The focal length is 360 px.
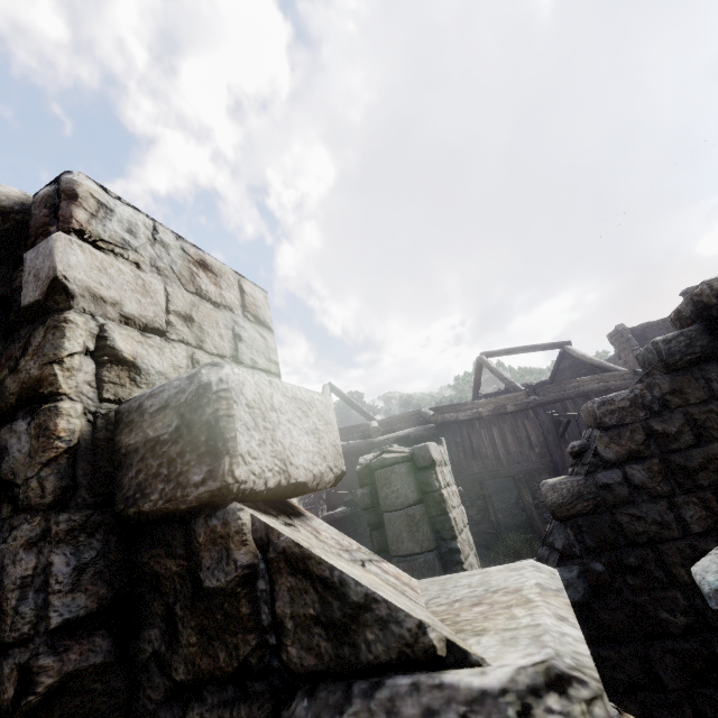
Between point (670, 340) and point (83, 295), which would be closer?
point (83, 295)

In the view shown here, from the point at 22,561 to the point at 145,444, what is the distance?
0.40 metres

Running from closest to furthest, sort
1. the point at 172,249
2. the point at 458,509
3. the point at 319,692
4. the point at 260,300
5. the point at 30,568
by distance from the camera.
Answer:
the point at 319,692, the point at 30,568, the point at 172,249, the point at 260,300, the point at 458,509

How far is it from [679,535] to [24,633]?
5.99 meters

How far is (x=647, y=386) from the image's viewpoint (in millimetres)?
4816

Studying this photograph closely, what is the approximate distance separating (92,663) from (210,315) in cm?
143

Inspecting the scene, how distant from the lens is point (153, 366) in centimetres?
150

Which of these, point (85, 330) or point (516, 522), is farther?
point (516, 522)

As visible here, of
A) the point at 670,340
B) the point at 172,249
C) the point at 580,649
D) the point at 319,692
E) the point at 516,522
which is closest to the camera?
the point at 580,649

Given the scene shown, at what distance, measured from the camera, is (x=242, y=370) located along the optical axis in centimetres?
123

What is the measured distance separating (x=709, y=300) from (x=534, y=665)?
5.94m

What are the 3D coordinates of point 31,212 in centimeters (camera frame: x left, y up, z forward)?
(138, 62, 151)

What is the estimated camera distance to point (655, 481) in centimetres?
454

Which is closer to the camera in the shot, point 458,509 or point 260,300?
point 260,300

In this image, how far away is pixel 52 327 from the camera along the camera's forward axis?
1229mm

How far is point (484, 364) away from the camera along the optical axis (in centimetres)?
2012

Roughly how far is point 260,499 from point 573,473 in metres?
5.40

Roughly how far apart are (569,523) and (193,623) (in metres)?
5.20

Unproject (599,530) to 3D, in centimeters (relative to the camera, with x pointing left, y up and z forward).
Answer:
(-311, -221, 464)

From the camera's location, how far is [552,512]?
4.89 m

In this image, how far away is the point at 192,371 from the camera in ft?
3.93

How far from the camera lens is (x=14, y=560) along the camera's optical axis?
101cm

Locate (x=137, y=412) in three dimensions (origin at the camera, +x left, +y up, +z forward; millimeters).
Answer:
(761, -183, 1233)
